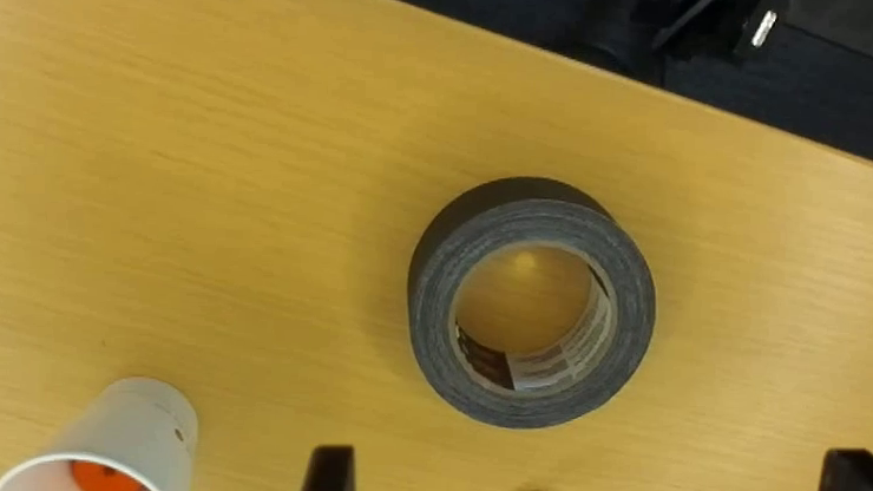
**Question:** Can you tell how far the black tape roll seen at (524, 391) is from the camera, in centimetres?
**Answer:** Somewhere near 44.2cm.

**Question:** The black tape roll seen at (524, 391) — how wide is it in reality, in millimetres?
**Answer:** About 119mm across.

